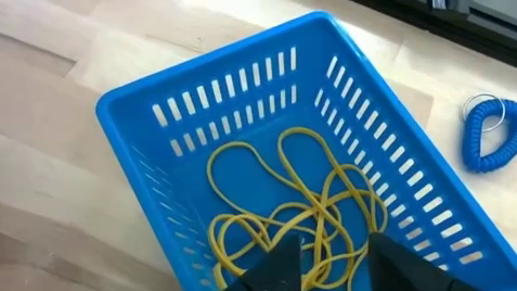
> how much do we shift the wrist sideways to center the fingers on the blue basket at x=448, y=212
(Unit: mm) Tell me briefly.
Best guess: 53 mm to the right.
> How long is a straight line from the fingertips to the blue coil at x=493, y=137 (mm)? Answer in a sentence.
I'd put it at 165 mm.
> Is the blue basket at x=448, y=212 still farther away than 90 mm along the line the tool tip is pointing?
no
